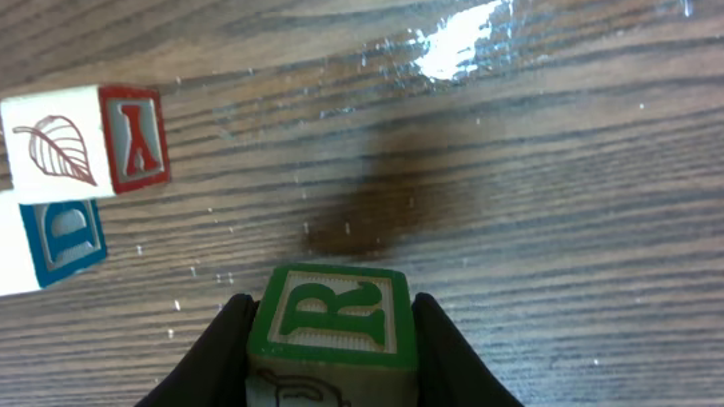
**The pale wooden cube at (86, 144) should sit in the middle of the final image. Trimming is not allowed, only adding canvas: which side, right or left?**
left

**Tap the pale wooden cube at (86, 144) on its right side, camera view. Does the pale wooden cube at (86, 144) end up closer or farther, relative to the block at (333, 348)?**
farther

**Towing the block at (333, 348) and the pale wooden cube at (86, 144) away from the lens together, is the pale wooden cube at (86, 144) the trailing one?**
no

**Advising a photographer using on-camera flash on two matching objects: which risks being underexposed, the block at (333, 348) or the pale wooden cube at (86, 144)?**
the pale wooden cube

